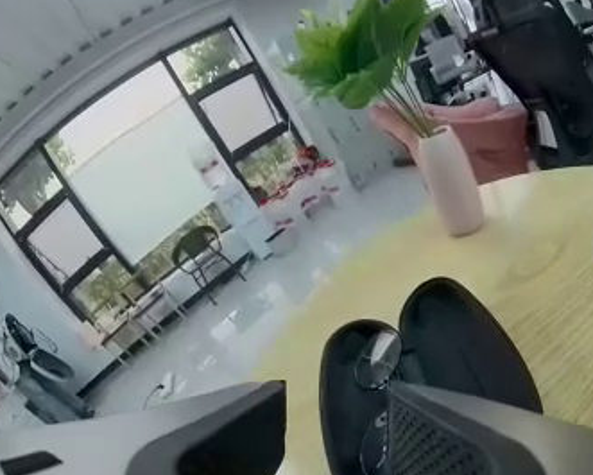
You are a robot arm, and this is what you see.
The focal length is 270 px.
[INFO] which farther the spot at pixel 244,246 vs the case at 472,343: The spot at pixel 244,246
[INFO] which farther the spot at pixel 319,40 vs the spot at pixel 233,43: The spot at pixel 233,43
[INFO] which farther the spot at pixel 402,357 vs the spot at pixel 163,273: The spot at pixel 163,273
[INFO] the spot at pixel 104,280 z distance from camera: 9.6 ft
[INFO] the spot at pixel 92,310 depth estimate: 9.4 ft
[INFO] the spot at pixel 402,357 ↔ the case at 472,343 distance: 0.2 ft
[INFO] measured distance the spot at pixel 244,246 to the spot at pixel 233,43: 8.0 ft
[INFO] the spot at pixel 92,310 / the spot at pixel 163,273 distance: 3.3 ft
